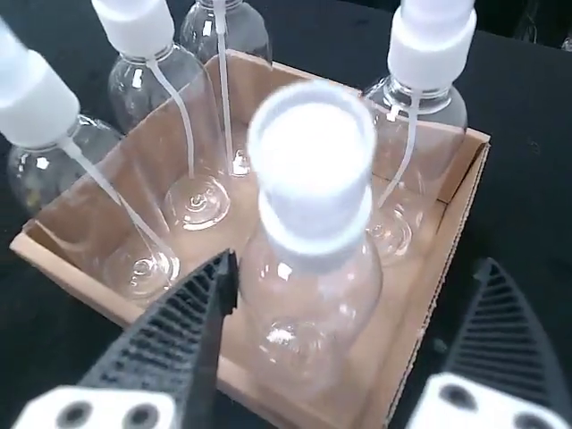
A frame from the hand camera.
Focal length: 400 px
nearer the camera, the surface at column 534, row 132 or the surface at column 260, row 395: the surface at column 260, row 395
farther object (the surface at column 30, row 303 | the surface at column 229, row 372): the surface at column 30, row 303
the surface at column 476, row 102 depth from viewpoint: 0.307 meters
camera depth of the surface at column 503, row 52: 0.339 meters
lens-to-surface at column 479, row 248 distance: 0.235 meters
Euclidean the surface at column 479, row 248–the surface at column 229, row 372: 0.162 meters
